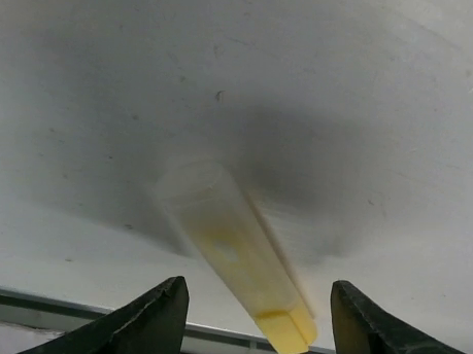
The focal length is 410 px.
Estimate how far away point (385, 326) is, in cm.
9.4
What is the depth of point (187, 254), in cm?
15.7
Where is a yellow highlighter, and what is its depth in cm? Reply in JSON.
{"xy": [202, 196], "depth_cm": 12.1}
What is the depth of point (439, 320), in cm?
20.4
